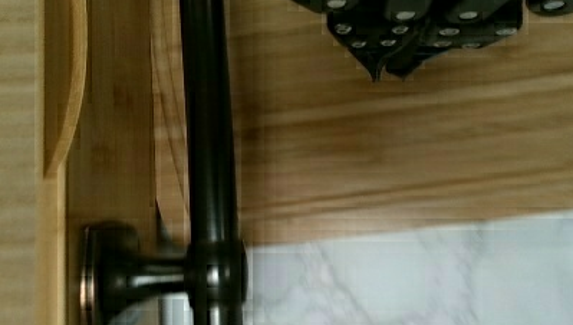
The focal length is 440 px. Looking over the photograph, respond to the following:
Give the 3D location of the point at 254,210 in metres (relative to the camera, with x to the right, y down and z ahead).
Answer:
(-0.019, 0.029, 0.264)

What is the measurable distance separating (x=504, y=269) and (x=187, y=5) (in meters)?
0.228

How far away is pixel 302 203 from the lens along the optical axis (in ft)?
0.858

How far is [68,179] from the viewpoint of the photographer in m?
0.183

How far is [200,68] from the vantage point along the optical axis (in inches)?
8.48

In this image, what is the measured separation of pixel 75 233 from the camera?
7.22 inches

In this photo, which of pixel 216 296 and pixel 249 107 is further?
pixel 249 107

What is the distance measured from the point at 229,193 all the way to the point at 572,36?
0.218 m

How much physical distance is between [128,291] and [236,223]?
5.4 centimetres

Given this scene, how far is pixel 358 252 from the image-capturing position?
26.7cm

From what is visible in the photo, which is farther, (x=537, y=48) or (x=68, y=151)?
(x=537, y=48)

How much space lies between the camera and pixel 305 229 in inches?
10.24

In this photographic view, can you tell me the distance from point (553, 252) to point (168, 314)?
23.0 centimetres

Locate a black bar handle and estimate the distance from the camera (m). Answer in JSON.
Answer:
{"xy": [207, 133], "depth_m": 0.210}

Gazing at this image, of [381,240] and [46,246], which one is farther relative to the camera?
[381,240]

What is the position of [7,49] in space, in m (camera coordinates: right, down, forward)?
(-0.179, -0.073, 0.290)

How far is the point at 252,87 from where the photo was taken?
0.273 meters

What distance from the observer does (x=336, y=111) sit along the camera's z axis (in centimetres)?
26.5
